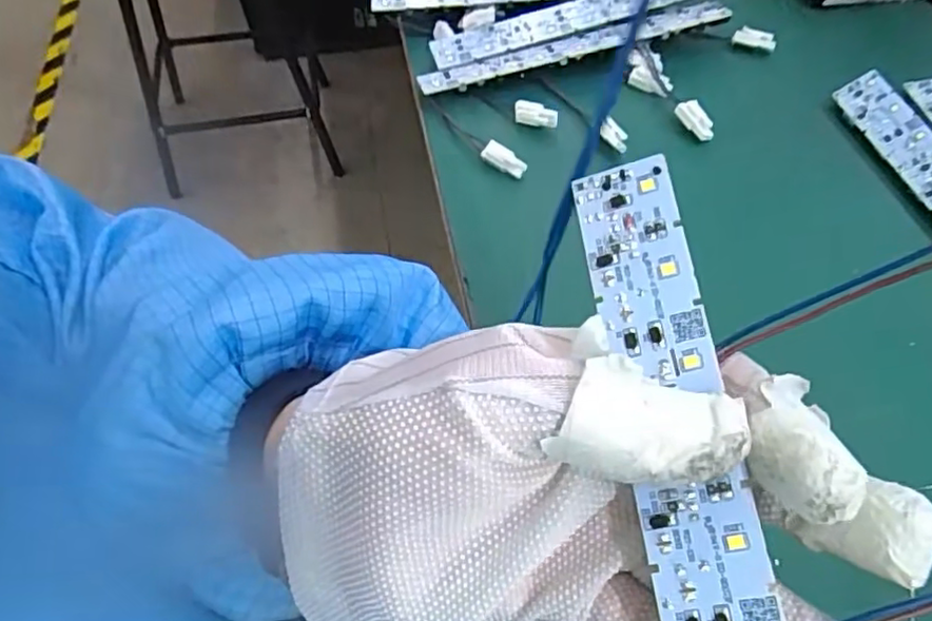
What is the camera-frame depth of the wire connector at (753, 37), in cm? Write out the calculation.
Opposite edges: (733, 34), (776, 45)
True span parallel to the image plane ≈ 2.8 cm
Span in the image = √((776 − 733)² + (45 − 34)²) = 44 px
Focal length ≈ 670 px
Depth = focal length × true span ÷ span in the image = 670 × 2.8 ÷ 44 = 42.6 cm
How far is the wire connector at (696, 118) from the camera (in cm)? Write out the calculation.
Opposite edges: (681, 101), (710, 140)
True span parallel to the image plane ≈ 2.7 cm
Span in the image = √((710 − 681)² + (140 − 101)²) = 49 px
Depth = focal length × true span ÷ span in the image = 670 × 2.7 ÷ 49 = 36.9 cm
